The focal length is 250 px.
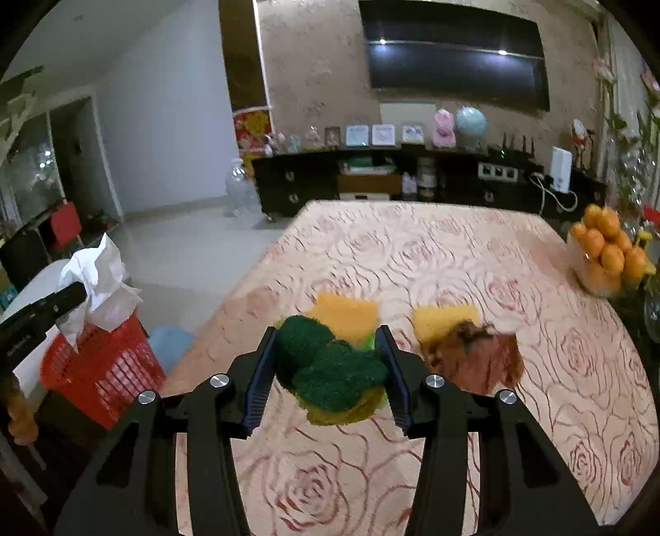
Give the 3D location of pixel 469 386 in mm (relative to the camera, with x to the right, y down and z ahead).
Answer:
(128, 103, 187)

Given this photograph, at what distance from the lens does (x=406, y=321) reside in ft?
0.96

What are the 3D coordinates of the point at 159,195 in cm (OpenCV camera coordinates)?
(-192.2, -87.8, 235.3)

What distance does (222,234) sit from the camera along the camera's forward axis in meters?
1.64

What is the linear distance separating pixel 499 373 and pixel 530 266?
0.903ft

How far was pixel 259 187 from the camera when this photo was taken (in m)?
1.49

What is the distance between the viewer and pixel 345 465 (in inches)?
6.43

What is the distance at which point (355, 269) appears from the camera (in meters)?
0.39

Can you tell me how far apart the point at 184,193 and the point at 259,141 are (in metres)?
1.10

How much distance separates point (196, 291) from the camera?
1.11 meters

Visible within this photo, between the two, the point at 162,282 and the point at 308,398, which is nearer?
the point at 308,398

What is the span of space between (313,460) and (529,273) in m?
0.41

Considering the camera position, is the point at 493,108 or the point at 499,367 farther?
the point at 493,108

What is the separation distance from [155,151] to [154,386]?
2774 mm

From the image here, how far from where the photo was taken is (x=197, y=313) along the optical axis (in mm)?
981

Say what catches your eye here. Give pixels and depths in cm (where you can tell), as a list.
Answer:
- rose-patterned tablecloth (474,264): 36.6 cm
- crumpled brown wrapper (474,358): 18.2 cm
- tissue (98,272)
- basket (102,367)

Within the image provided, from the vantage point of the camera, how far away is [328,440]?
0.18 m

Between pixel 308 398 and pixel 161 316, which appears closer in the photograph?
pixel 308 398
